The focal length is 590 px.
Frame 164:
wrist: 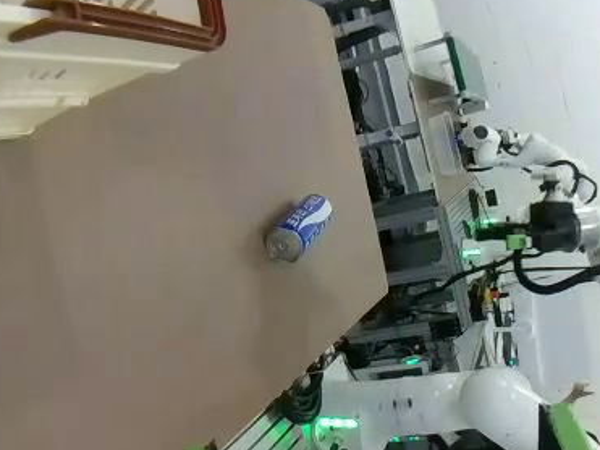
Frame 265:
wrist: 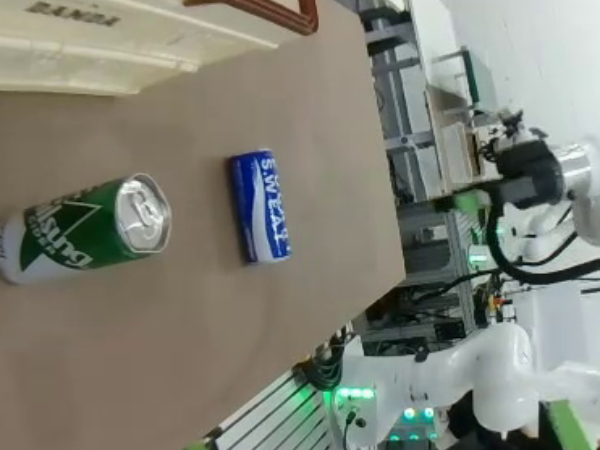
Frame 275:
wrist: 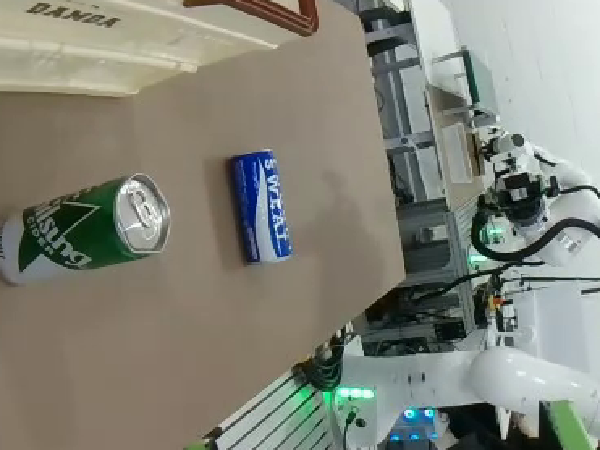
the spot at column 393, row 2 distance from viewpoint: 160 centimetres
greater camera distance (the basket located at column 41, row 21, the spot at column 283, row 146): The spot at column 283, row 146
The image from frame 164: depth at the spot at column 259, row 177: 80 centimetres
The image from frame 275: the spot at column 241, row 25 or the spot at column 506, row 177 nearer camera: The spot at column 241, row 25
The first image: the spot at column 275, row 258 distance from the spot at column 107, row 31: 55 centimetres
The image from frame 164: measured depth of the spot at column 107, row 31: 27 centimetres
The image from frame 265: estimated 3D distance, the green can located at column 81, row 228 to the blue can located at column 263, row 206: 35 centimetres
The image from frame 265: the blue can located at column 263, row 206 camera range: 68 centimetres
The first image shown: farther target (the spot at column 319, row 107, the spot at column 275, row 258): The spot at column 319, row 107
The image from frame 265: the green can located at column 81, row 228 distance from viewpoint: 34 centimetres
